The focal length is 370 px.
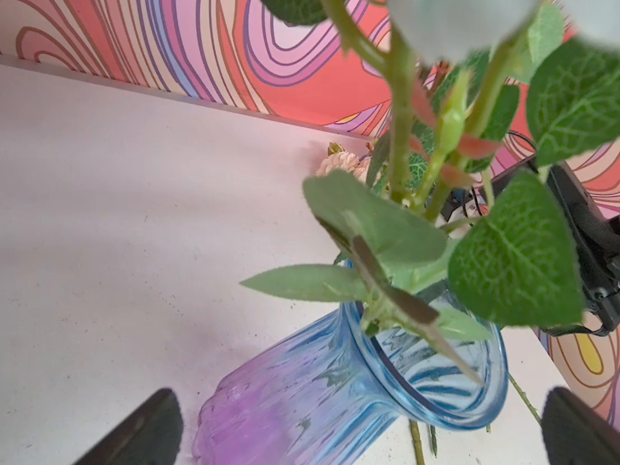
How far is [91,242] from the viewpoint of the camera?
359 millimetres

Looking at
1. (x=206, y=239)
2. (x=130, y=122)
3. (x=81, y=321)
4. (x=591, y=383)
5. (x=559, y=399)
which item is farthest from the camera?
(x=591, y=383)

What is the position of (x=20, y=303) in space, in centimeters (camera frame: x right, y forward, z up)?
(-20.6, 30.9, -4.6)

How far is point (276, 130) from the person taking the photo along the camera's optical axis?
1.978 feet

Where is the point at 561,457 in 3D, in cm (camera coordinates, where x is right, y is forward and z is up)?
(5.8, 8.3, -4.8)

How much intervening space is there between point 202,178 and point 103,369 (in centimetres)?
22.0

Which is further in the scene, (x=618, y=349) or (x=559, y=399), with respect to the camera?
(x=618, y=349)

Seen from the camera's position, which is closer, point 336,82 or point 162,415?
point 162,415

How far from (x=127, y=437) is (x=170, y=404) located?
1.6cm

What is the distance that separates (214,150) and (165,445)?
0.441 meters

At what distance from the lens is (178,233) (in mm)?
407

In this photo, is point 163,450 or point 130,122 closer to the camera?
point 163,450

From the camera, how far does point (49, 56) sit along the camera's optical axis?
0.463 m

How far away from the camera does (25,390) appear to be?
28.4 centimetres

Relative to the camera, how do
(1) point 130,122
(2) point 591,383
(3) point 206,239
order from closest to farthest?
(3) point 206,239
(1) point 130,122
(2) point 591,383

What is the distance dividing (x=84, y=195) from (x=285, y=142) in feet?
0.960

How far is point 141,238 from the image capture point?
0.384 metres

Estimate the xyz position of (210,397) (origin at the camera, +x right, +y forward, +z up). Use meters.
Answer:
(-0.078, 0.333, -0.124)

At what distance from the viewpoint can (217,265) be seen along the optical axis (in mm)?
407

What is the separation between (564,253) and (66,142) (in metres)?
0.452

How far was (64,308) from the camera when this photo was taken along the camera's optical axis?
1.052 feet

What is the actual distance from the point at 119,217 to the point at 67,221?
4.0 centimetres

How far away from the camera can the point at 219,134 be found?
528mm
